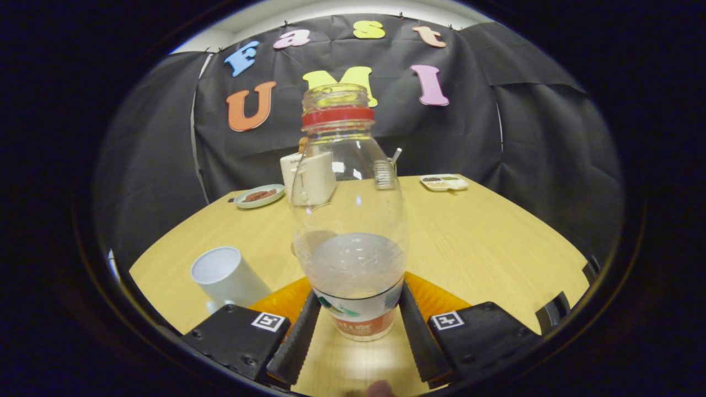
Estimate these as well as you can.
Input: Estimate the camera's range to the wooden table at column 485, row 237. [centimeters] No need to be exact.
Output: Maybe 25 cm.
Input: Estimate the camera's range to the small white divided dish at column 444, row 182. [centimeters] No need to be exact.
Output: Maybe 55 cm.
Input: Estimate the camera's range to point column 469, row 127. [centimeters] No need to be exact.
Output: Maybe 69 cm.
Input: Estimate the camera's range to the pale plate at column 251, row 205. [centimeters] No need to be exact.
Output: Maybe 52 cm.
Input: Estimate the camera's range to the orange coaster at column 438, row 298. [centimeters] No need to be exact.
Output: Maybe 9 cm.
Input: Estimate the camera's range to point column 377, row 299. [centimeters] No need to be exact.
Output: Maybe 9 cm.
